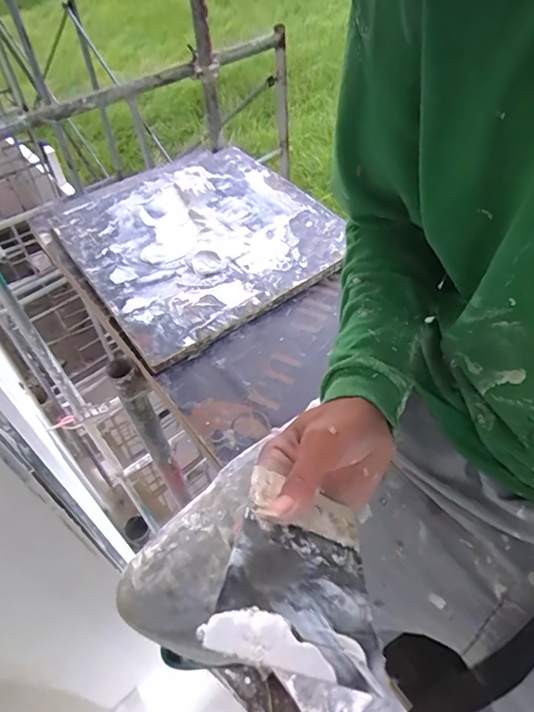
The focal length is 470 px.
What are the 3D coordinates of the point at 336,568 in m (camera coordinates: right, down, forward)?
(0.041, 0.124, 0.272)

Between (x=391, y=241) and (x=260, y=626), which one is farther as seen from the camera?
(x=391, y=241)

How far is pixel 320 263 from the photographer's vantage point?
741 millimetres

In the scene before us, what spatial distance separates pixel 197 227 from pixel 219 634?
2.249 feet

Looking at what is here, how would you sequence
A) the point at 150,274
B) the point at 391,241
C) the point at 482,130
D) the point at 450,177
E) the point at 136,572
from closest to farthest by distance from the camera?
the point at 482,130
the point at 450,177
the point at 391,241
the point at 136,572
the point at 150,274

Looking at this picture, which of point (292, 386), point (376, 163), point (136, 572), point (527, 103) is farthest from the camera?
point (292, 386)

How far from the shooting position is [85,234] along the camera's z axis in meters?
0.800

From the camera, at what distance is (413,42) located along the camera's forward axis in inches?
9.25

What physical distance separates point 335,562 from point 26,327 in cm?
161.5

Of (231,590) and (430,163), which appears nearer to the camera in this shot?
(231,590)

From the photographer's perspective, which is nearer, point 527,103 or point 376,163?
point 527,103

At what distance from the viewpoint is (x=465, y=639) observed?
367 mm

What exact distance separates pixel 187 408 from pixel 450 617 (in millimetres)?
373

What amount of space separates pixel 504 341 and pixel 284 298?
417 mm

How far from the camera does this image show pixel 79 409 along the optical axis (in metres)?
1.960

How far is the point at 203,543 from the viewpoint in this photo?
1.471 ft

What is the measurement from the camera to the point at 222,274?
0.731 metres

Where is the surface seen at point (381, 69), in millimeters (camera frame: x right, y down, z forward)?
(65, -162, 263)

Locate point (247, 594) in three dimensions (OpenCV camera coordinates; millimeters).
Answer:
(-10, 117, 228)

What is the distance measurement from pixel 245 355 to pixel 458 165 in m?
0.433

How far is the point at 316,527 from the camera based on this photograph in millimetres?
284

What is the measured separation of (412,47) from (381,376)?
0.198 m

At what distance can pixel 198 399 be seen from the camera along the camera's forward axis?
2.034ft
